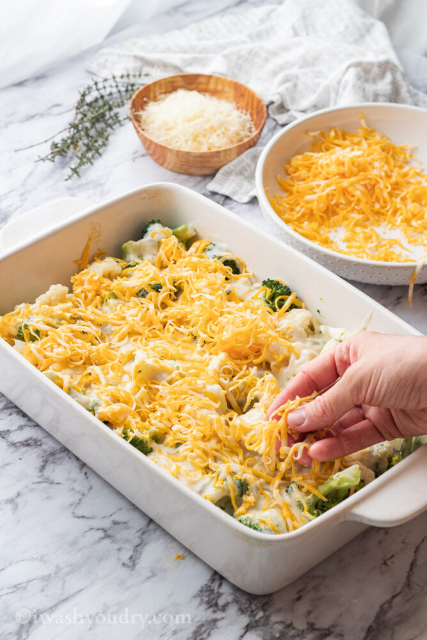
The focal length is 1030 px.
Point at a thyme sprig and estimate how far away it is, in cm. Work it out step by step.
Position in the image: (93, 120)
Endpoints: (53, 161), (139, 73)
Span in the image = √((139 - 53)² + (161 - 73)²) = 123 px
Real span ≈ 13.1 cm
Depth = focal length × real span / span in the image = 1030 × 13.1 / 123 = 109.7 cm
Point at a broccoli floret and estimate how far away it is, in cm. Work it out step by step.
Position in the image: (335, 489)
Endpoints: (309, 512), (359, 467)
Span in the image = √((359 - 309)² + (512 - 467)²) = 67 px
Real span ≈ 4.5 cm
Depth = focal length × real span / span in the image = 1030 × 4.5 / 67 = 69.2 cm
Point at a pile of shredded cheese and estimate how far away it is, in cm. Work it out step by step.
Position in the image: (194, 122)
Endpoints: (137, 114), (253, 127)
Span in the image = √((253 - 137)² + (127 - 114)²) = 117 px
Real span ≈ 11.8 cm
Depth = focal length × real span / span in the image = 1030 × 11.8 / 117 = 103.9 cm
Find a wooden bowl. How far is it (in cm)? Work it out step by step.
Position in the image: (202, 86)
Endpoints: (137, 130), (266, 111)
Span in the image = √((266 - 137)² + (130 - 111)²) = 130 px
Real span ≈ 13.6 cm
Depth = focal length × real span / span in the image = 1030 × 13.6 / 130 = 107.8 cm
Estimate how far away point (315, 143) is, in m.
1.016
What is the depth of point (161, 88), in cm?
109.4
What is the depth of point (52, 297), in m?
0.811
